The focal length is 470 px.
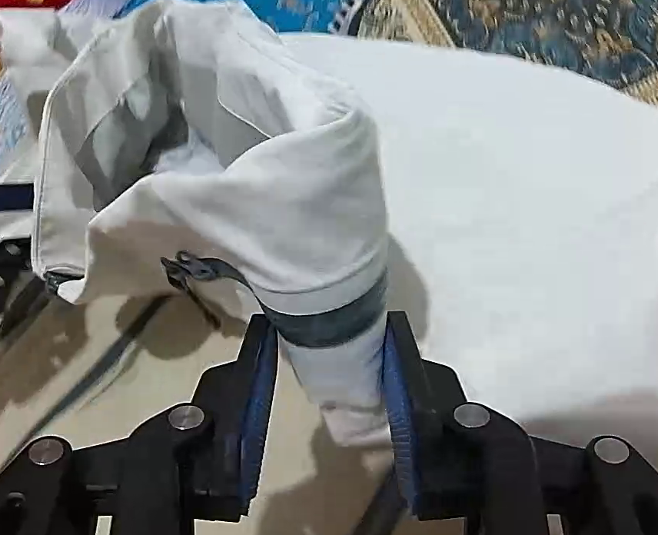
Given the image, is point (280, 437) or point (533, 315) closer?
point (533, 315)

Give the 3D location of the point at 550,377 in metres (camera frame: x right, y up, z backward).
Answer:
(0.070, -0.037, -0.136)

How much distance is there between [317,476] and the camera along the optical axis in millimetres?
171

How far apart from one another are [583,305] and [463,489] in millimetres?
102

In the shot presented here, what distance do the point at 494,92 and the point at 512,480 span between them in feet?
0.583

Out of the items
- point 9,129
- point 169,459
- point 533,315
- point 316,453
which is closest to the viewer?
point 169,459

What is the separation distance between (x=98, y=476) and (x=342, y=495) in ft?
0.383

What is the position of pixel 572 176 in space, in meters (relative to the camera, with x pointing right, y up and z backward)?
(0.096, 0.033, -0.166)

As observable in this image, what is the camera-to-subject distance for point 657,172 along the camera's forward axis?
15.4 cm

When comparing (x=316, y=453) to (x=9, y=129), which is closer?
(x=316, y=453)

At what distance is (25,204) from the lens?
0.780 feet

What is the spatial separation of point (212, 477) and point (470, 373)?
0.101 metres

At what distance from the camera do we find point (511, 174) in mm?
175

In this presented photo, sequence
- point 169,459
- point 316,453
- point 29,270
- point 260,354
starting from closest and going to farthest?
point 169,459, point 260,354, point 316,453, point 29,270

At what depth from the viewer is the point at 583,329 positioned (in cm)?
13.9

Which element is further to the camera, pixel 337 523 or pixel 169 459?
pixel 337 523

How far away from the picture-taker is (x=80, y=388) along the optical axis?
22.5 centimetres

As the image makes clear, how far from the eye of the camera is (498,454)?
6.8 cm

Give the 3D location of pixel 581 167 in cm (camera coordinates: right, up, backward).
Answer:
(10.1, 3.7, -16.7)

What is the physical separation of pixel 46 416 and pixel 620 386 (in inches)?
10.66

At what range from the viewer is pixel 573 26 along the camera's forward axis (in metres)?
0.209

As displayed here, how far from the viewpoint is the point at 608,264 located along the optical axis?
0.147 m

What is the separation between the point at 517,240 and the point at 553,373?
0.170 ft
